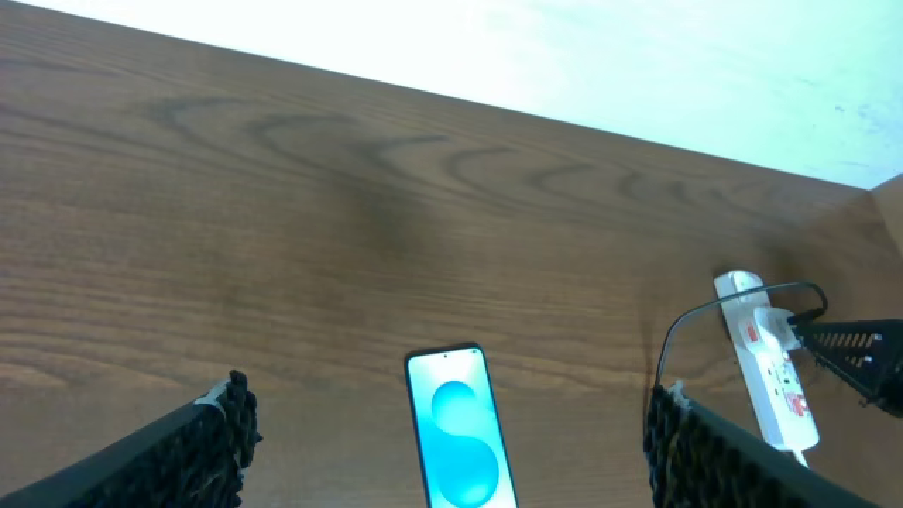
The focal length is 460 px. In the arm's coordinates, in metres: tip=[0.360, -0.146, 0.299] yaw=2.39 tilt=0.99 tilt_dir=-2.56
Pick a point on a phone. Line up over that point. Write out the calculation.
Phone: pixel (466, 470)
Spot straight below the gripper: (317, 475)
Gap right in the image: about 0.120 m
Gap up in the image: about 0.007 m
Image right, in the arm's axes = (cos(yaw), sin(yaw)) = (cos(2.39), sin(2.39)) = (-0.731, 0.683)
Image up, in the arm's axes = (-sin(yaw), cos(yaw)) = (-0.683, -0.731)
Move = gap right * image right + gap up * image up = 0.120 * (-0.731, 0.683) + 0.007 * (-0.683, -0.731) = (-0.093, 0.077) m
New position = tip + move = (0.360, -0.146) + (-0.093, 0.077) = (0.267, -0.069) m
Length of the move = sqrt((-0.093)^2 + 0.077^2) = 0.121 m
Lined up already (within 0.02 m)? 0.121 >= 0.02, so no
